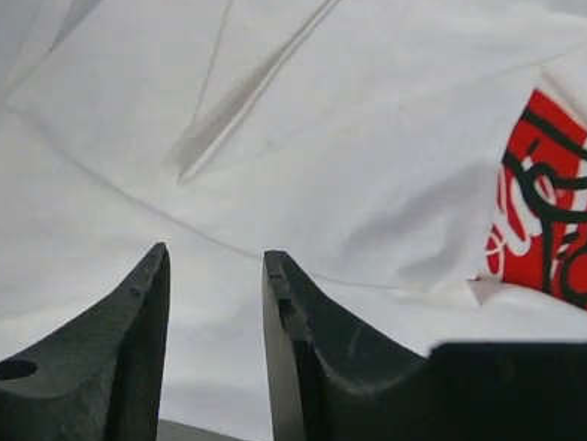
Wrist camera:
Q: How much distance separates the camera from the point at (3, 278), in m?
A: Approximately 0.247 metres
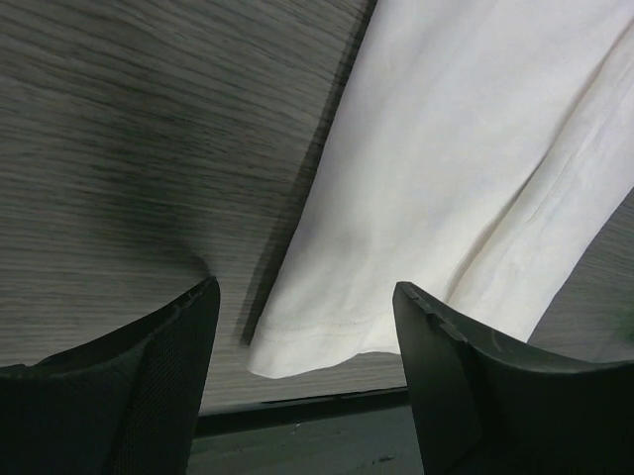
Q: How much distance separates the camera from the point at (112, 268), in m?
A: Approximately 0.129 metres
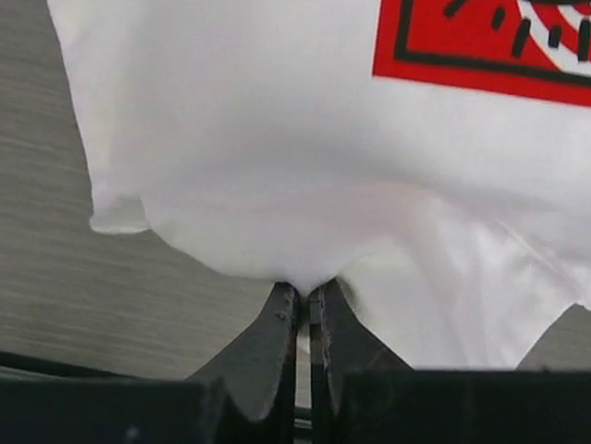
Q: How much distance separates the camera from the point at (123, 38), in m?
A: Approximately 0.286 metres
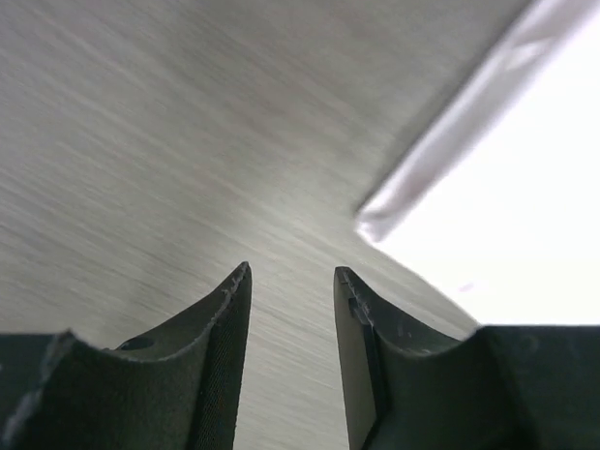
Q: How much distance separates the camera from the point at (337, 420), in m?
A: Approximately 0.326 metres
